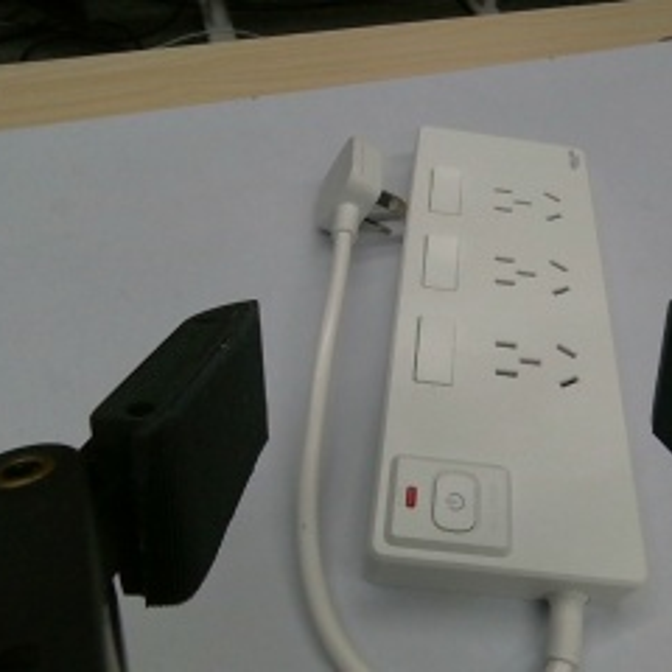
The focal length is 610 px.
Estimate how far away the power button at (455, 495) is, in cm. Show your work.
Physical size: about 1.8 cm
Endpoints: (455, 474), (455, 530)
Apparent size = 530 - 474 = 56 px
Depth = focal length * physical size / apparent size = 610 * 1.8 / 56 = 19.6 cm
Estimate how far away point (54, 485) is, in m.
0.067
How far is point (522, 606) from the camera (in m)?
0.198
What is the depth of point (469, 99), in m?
0.367
